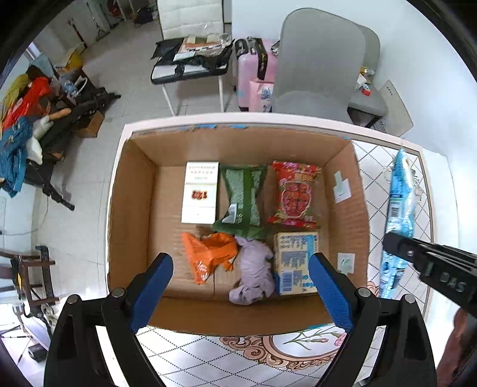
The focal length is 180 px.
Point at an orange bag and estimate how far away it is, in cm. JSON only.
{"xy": [209, 256], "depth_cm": 23.9}
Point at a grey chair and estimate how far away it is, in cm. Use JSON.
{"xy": [319, 65], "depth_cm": 56.5}
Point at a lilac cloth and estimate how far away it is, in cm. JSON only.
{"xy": [253, 268], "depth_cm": 25.2}
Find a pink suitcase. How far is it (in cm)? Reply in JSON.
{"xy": [252, 75], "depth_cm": 79.8}
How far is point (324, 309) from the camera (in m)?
0.21
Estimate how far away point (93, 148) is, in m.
1.13
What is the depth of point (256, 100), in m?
0.89
